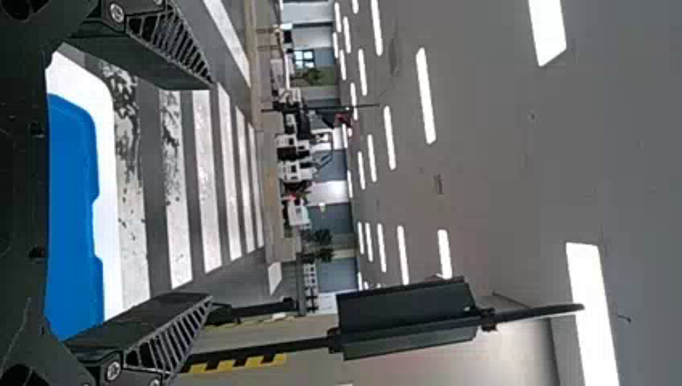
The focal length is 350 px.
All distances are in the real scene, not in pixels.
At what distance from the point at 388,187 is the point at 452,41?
4.233 m

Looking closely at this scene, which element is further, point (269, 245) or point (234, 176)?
point (269, 245)

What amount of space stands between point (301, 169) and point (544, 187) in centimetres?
839.0

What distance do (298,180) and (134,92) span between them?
7944mm

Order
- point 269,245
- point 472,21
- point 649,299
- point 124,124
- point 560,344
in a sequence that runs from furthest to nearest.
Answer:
point 269,245
point 472,21
point 560,344
point 124,124
point 649,299

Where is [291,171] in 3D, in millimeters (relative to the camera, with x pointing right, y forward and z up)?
(-1390, 9831, 576)

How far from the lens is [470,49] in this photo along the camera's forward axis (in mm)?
3403

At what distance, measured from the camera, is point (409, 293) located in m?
1.829

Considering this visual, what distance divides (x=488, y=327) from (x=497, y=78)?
211.1cm

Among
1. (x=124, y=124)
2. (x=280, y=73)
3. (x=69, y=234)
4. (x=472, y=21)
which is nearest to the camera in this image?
(x=69, y=234)

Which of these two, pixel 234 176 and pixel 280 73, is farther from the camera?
pixel 280 73

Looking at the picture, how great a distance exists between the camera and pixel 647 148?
1624 mm

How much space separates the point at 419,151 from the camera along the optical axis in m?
5.340

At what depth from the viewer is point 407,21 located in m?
5.319

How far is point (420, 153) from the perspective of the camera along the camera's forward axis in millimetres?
5285

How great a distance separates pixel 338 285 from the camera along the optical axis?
42.908 feet

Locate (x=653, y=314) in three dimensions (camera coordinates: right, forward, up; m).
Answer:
(1.516, 1.675, -0.597)

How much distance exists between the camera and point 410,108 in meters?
5.605

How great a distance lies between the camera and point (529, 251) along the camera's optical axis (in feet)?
8.779

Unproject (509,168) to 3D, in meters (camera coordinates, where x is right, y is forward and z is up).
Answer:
(1.386, 2.867, 0.196)

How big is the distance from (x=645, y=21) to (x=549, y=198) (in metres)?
1.154

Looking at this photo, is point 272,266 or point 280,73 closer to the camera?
point 272,266

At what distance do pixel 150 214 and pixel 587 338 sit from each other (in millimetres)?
2889
